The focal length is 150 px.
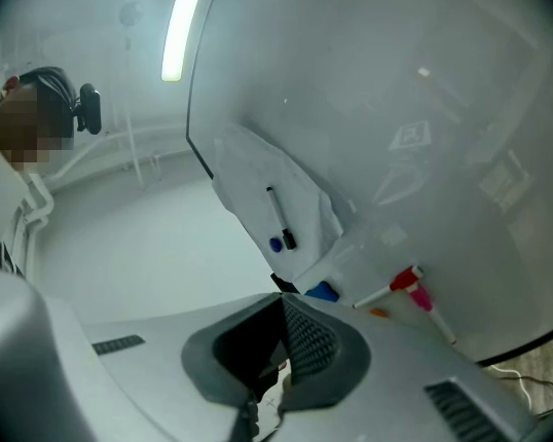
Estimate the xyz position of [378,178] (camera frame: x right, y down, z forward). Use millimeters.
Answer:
(102, -42, 135)

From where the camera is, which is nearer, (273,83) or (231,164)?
(273,83)

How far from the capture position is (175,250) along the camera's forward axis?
1510 mm

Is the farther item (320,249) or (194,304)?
(194,304)

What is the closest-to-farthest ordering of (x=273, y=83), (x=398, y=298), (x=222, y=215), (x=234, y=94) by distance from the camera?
(x=398, y=298) → (x=273, y=83) → (x=234, y=94) → (x=222, y=215)

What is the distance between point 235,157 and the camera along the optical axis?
0.284 metres

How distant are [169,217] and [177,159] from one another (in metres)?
1.076

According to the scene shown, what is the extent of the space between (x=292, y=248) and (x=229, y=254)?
1621mm

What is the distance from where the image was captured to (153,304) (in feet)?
3.823

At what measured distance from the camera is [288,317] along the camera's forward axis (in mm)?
96

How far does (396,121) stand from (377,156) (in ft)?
0.123

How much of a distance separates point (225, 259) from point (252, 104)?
168.2 cm

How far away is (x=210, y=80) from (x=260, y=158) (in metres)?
0.285

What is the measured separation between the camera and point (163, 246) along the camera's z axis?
1.476 metres

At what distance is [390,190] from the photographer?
0.131 m

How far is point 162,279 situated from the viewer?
132.0cm

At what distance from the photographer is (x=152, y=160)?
1.643 meters

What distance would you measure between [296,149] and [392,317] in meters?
0.264

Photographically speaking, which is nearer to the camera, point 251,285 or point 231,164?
point 231,164

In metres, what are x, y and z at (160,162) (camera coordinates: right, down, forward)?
(-1.767, -0.874, 1.971)

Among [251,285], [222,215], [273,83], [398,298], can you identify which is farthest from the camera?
[222,215]

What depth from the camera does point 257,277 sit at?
172.0cm

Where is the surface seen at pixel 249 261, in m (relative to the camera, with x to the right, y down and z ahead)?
(-0.319, 0.477, 1.782)
